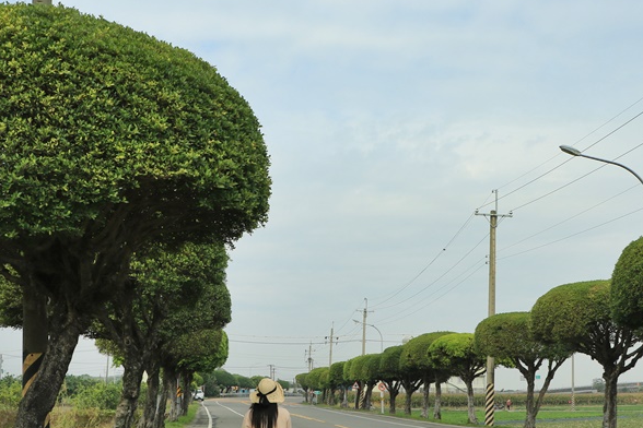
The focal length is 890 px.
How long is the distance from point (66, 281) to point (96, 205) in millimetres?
1886

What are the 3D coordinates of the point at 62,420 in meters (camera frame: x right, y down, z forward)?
(-10.17, 8.14, 34.97)

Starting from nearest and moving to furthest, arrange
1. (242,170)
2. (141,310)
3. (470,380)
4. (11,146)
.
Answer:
(11,146), (242,170), (141,310), (470,380)

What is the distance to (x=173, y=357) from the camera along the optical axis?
3456 centimetres

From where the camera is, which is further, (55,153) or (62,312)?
(62,312)

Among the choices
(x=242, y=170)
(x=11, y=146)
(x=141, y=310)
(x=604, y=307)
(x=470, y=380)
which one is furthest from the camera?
(x=470, y=380)

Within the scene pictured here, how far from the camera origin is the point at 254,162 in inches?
375

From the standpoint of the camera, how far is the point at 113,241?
9.88 m

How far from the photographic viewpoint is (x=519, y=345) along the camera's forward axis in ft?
135

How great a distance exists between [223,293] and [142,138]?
1957 cm

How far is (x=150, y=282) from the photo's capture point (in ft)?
59.1

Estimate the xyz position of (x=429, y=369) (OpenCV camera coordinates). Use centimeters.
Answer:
(735, 1065, 6118)

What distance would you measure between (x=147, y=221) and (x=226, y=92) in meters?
1.79

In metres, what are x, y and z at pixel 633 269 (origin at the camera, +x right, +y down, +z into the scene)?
(8.49, 1.50, 24.39)

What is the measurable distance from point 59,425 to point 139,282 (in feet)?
61.7

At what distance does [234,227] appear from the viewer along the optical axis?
10.8 m

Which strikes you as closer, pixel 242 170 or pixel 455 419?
pixel 242 170

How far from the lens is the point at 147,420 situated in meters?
24.3

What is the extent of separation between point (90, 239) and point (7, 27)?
8.27ft

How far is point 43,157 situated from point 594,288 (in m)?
28.4

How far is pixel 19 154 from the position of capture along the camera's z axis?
790 cm

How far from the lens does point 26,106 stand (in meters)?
8.05
